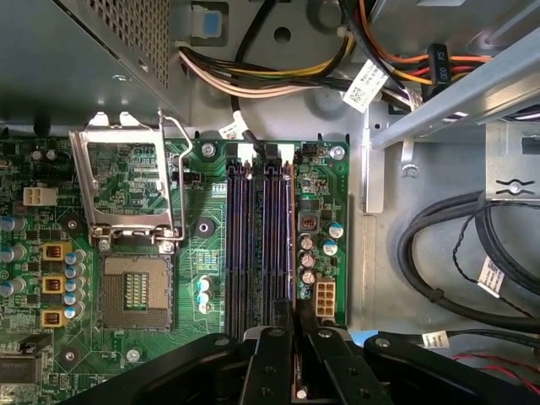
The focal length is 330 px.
Query: Relative to the camera, is the open processor socket at (136, 288) farther off than the spot at (113, 13)?
Result: Yep
Query: Could you work out the distance between the ram at (293, 245) and the open processor socket at (136, 288)?
Result: 92 mm
Query: How far back from the lens is the ram at (293, 245)?
Result: 180 mm
Query: Relative to the camera, is the spot at (85, 214) farther off than the spot at (288, 309)?
Result: Yep
Query: Which is nearer to us in this shot, the spot at (406, 121) or the spot at (220, 40)?
Result: The spot at (406, 121)
